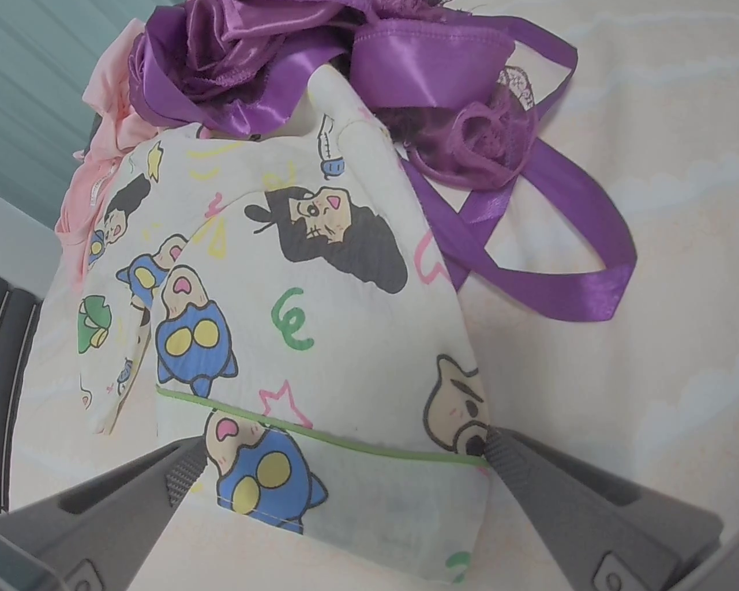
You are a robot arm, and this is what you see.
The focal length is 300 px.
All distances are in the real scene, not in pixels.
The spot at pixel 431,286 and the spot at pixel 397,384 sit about 32 mm from each other.
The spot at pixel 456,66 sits 90 mm from the camera.
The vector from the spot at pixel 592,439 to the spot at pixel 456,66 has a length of 128 mm.
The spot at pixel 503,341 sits 91 mm from the camera.
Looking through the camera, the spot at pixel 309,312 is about 97 mm away.
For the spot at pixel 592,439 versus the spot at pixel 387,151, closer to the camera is the spot at pixel 592,439.
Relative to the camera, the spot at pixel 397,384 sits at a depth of 88 mm.
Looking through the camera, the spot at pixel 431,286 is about 94 mm away.
